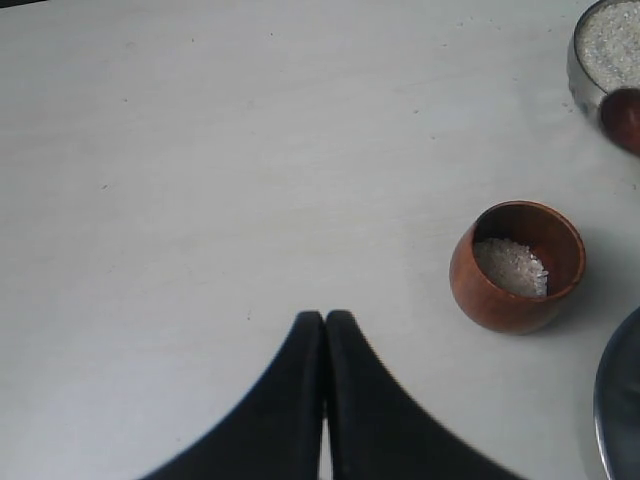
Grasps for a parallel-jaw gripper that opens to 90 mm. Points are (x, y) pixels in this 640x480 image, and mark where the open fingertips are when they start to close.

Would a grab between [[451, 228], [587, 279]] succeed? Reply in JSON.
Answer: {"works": true}

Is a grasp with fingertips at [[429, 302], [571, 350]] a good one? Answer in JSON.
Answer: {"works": false, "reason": "slips"}

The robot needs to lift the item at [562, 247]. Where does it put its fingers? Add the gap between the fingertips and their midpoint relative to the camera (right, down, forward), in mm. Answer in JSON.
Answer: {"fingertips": [[444, 257], [558, 329]], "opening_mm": 90, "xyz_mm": [131, 54, 360]}

